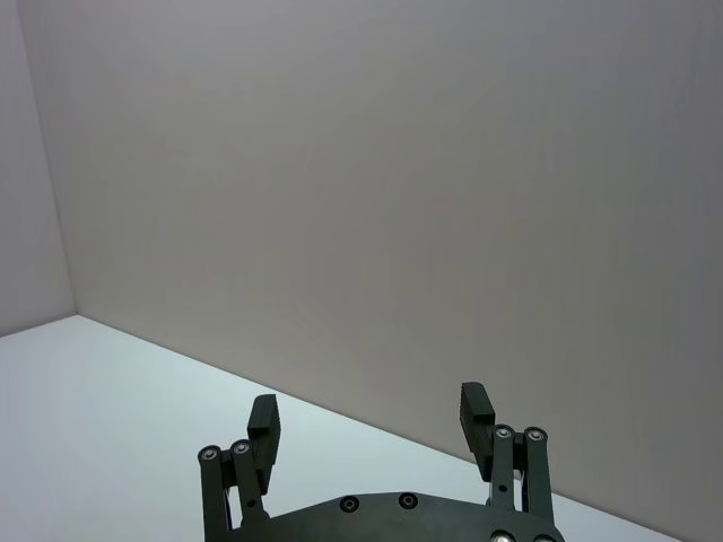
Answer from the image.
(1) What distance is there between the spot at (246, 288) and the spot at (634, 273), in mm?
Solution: 425 mm
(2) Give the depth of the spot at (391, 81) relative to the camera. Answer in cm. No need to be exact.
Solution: 40 cm
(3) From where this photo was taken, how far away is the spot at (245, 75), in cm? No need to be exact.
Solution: 48 cm
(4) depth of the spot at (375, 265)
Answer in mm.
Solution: 458 mm
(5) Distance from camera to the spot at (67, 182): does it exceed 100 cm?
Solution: Nope
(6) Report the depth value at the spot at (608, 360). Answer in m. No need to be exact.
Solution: 0.36 m
